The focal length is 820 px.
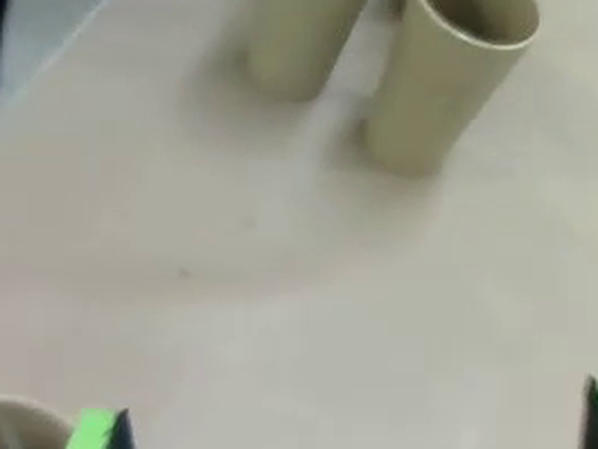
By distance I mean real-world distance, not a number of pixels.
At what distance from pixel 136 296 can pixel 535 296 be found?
0.933 feet

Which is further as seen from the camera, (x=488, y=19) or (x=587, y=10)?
(x=587, y=10)

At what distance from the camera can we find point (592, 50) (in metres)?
0.736

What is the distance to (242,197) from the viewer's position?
1.867ft

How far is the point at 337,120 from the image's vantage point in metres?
0.623

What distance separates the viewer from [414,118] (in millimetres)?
545

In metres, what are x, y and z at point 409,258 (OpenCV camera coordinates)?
(0.078, 0.024, 0.574)

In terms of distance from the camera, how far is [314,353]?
0.523 metres

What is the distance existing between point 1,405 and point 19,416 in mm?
11

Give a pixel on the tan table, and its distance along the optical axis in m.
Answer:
[303,337], 0.526 m

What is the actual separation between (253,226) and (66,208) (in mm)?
128

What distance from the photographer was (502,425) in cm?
52.5

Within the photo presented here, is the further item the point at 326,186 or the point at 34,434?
the point at 326,186

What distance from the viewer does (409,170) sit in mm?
600

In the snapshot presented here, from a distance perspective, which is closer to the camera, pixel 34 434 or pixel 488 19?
pixel 34 434

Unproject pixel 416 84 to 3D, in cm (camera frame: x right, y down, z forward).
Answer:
(7.6, -8.9, 51.8)

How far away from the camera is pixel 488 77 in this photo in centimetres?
49.6

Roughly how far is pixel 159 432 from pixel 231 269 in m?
0.121
